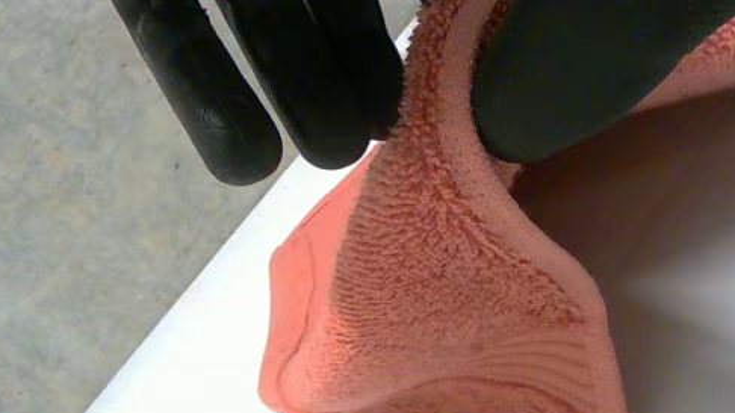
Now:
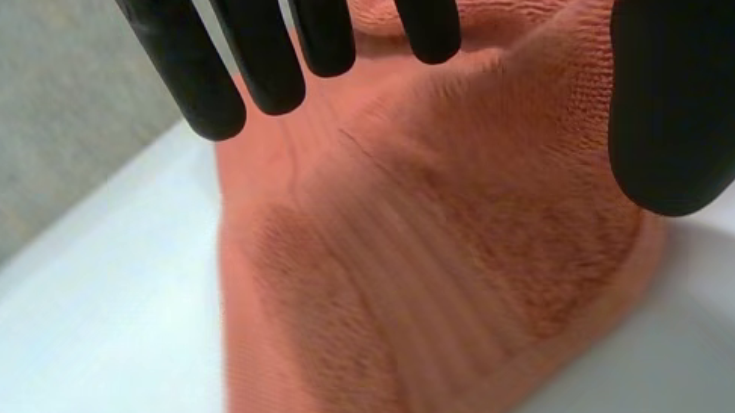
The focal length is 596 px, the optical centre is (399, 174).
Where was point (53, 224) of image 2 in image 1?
[101, 392]
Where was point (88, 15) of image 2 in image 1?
[103, 209]
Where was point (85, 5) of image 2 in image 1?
[99, 201]
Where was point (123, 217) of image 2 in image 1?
[159, 393]
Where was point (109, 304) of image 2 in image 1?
out of view
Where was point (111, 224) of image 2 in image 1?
[150, 401]
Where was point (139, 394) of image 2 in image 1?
out of view
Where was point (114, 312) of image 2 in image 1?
out of view
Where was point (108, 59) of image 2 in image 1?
[125, 241]
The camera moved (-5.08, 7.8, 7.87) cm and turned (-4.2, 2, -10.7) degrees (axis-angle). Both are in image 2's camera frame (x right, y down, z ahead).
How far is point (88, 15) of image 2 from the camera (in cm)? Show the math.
In image 1: (103, 209)
Lens distortion: small
With the camera's turn undone = (103, 209) rotated by (4.2, -2, 10.7) degrees = (79, 107)
Shift in y = 107 − 15 = 92 px
Pixels from centre = 107 − 174 = -67 px
Depth = (focal length × move down − pixels from centre × move ahead) ÷ shift = (596 × 7.8 − (-67) × 7.87) ÷ 92 = (4648.8 − (-527.29)) ÷ 92 = 5176.09 ÷ 92 = 56.3 cm
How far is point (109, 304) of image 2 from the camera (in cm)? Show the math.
In image 1: out of view, so can't triangulate
Estimated depth ≈ 30.8 cm
